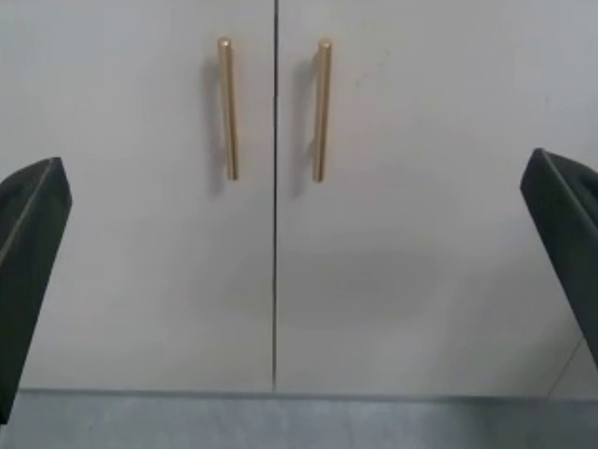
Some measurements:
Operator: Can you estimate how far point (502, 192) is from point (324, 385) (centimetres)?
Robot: 45 cm
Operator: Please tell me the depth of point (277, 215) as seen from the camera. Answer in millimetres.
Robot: 678 mm
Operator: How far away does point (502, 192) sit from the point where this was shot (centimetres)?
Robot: 66 cm
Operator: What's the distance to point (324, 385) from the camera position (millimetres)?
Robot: 972 mm
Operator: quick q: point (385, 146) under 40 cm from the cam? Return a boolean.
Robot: False
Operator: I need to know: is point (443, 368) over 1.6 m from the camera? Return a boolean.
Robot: False
